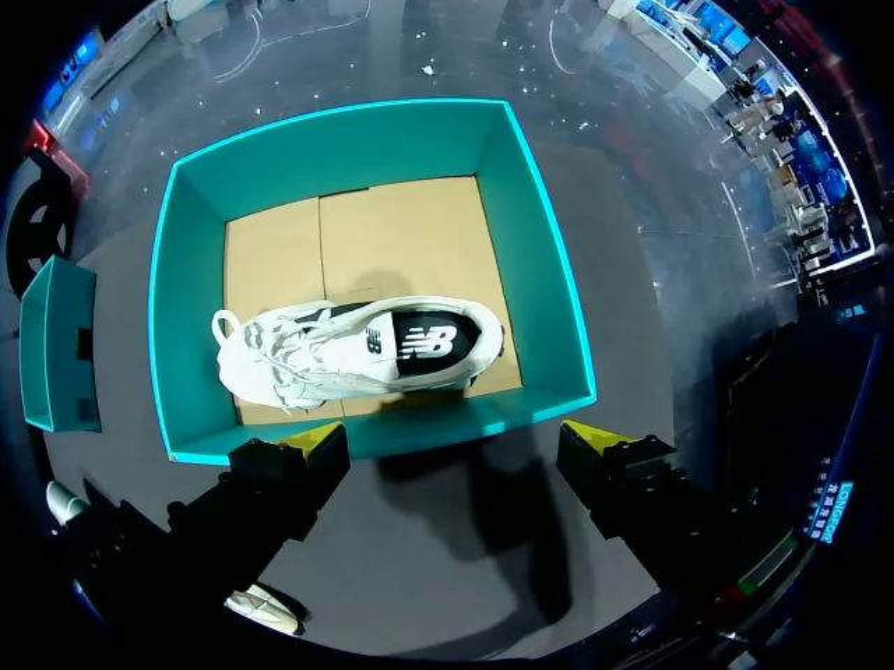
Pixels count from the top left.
What is the Euclidean distance between the white sneaker at (309, 355) and the teal shoebox at (342, 150)?
[A] 216 mm [B] 107 mm
A
open gripper how much for the white sneaker at (309, 355)?
[A] 73 mm [B] 26 mm [C] 43 mm [D] 124 mm
A
